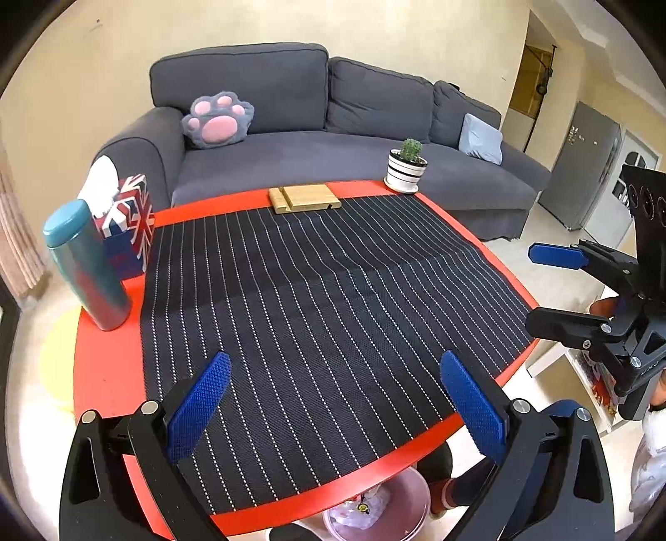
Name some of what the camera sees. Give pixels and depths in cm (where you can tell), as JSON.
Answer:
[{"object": "teal tumbler", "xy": [85, 266]}, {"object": "paw cushion", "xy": [219, 121], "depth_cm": 72.2}, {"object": "potted cactus", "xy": [406, 167], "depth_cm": 52.3}, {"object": "grey sofa", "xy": [333, 146], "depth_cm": 88.4}, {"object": "wooden stand", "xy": [304, 198], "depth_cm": 46.3}, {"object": "striped mat", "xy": [325, 300], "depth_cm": 31.5}]

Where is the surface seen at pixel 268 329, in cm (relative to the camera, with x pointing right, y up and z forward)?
(-7.5, -5.3, 27.6)

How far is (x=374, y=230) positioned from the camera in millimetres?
446

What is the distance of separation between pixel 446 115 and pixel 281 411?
1.618 metres

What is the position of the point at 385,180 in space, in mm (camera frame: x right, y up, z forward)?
(123, 250, 590)

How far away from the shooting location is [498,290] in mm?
386

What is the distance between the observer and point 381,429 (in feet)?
0.703

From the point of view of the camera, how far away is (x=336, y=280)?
33.5cm

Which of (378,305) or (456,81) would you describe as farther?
(456,81)

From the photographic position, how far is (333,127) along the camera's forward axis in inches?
42.34

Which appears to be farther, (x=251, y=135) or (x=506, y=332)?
(x=251, y=135)

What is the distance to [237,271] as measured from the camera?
13.00 inches

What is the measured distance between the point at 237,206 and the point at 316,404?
37.5 centimetres

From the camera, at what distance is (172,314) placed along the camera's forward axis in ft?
0.839

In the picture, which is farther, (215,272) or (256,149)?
(256,149)

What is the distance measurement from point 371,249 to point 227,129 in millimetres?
759

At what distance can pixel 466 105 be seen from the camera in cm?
115.4

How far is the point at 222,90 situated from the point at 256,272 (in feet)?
2.947
